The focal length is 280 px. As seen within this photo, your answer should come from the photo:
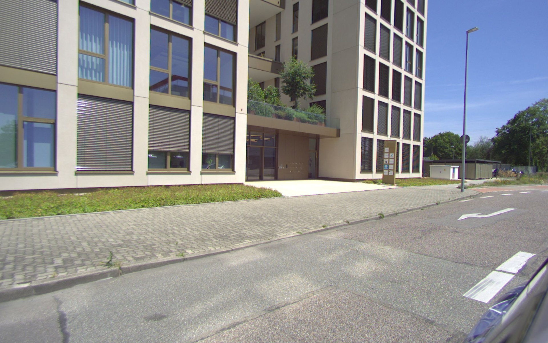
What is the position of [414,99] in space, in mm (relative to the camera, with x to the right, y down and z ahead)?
(16090, -7335, 31550)

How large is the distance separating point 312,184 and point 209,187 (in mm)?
9016

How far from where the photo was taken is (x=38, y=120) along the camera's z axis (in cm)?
1059

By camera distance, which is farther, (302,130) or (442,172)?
(442,172)

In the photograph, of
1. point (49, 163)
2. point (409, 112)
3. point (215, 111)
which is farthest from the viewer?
point (409, 112)

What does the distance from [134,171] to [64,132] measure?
2896 mm

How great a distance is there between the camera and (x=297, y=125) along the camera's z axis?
21.8 meters

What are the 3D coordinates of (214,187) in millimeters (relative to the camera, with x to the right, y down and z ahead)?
(-2651, 889, 13502)

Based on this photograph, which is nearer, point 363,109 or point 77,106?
point 77,106

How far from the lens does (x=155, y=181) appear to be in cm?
1323

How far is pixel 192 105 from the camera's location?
47.0 feet

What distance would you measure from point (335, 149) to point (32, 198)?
71.6 feet

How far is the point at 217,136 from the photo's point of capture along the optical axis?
15465 millimetres

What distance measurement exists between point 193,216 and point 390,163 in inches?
758

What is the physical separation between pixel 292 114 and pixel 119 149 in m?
13.6

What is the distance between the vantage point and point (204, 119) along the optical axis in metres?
14.9

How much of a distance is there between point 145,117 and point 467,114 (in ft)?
63.2

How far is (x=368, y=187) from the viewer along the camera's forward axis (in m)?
19.1

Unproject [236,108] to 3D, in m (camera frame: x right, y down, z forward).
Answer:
(-1.90, -3.28, 16.09)

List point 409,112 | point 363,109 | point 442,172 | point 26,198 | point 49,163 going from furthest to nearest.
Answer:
point 442,172 → point 409,112 → point 363,109 → point 49,163 → point 26,198

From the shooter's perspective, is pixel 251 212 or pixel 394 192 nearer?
pixel 251 212

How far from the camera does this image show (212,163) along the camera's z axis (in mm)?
15779

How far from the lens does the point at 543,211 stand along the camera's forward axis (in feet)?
33.8
